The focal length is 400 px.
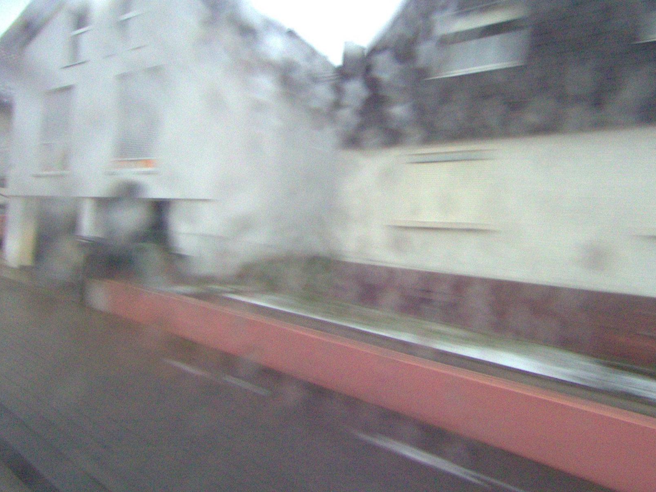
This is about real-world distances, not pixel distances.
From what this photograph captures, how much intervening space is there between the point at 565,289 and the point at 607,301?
531mm

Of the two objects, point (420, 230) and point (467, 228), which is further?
point (420, 230)

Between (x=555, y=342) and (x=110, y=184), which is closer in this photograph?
(x=555, y=342)

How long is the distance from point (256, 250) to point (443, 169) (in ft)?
14.8

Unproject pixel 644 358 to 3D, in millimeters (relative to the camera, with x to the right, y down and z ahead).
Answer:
(3110, 1068, 3794)

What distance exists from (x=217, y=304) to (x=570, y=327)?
502 centimetres

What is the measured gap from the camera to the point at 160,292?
5821 millimetres

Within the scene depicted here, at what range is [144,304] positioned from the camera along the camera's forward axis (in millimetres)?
5715

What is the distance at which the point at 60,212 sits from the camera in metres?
12.4

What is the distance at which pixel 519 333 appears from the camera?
19.2 ft

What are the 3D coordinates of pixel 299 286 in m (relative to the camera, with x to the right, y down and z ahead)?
(-0.59, 0.82, 8.43)

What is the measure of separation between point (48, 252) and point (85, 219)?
3.27 meters

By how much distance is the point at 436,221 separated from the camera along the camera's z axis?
6.86 meters

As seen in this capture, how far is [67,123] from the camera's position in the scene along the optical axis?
11.4 meters

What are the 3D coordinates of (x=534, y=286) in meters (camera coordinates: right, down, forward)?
(3.06, 0.58, 5.82)

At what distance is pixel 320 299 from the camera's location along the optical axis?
7104 mm

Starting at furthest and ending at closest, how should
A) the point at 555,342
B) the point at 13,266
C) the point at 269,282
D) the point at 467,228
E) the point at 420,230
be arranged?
the point at 13,266 > the point at 269,282 > the point at 420,230 > the point at 467,228 > the point at 555,342

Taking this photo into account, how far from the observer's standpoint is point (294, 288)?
8352 millimetres

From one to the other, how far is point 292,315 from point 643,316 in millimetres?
4583

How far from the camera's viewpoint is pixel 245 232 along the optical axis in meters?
8.96

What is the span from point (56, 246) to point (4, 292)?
5.05 m

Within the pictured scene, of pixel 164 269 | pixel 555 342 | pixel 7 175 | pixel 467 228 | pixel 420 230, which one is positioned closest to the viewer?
pixel 555 342
